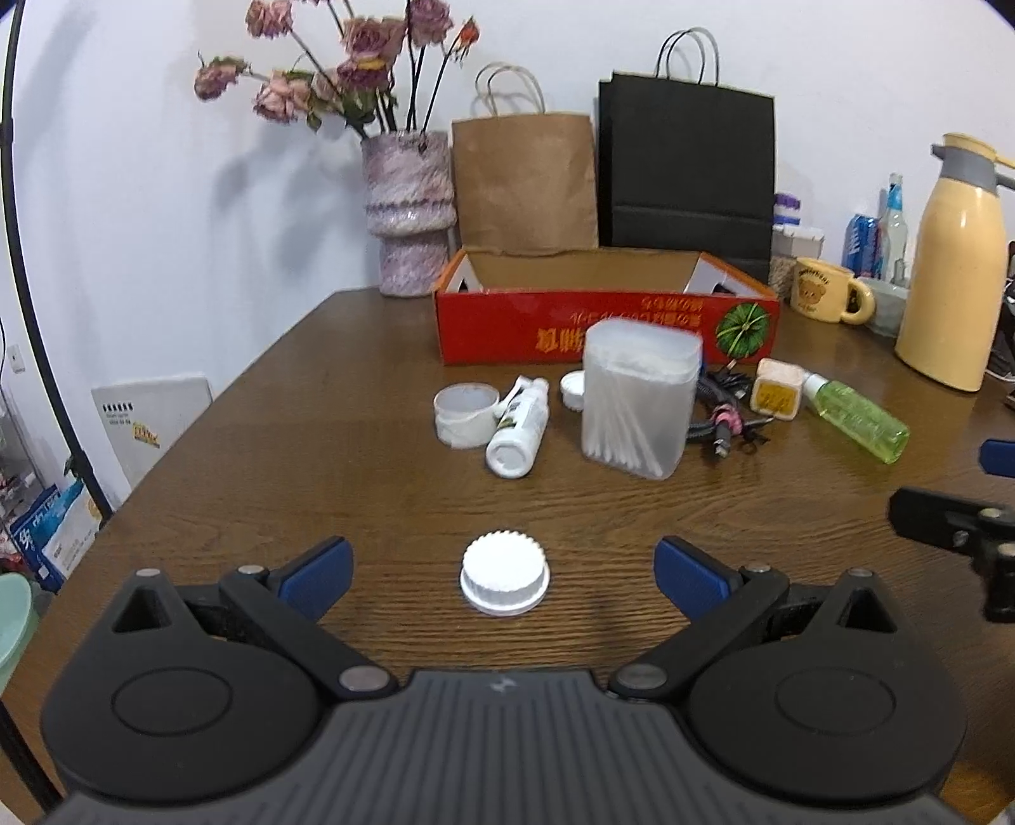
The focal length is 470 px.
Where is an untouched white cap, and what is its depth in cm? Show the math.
Pixel: (504, 572)
Edges: (461, 566), (549, 580)
Apparent size = √((549 - 461)² + (580 - 566)²) = 89 px
Physical size ≈ 4.0 cm
Distance = focal length × physical size / apparent size = 470 × 4.0 / 89 = 21.1 cm
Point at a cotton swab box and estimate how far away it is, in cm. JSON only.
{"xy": [638, 397], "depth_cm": 25.8}
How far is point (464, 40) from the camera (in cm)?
39.4
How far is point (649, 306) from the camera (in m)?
0.401
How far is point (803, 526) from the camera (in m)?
0.233
